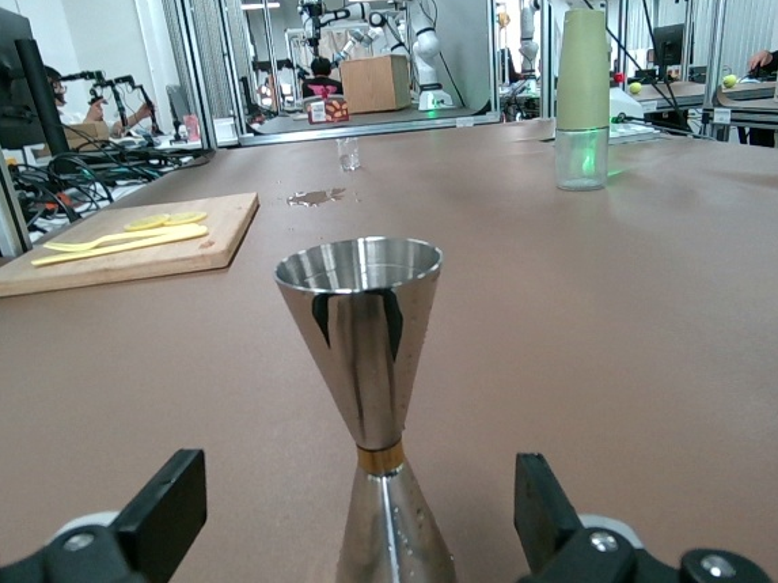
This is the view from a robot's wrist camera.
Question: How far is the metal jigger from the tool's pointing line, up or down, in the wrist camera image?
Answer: That's 6cm up, gripper frame.

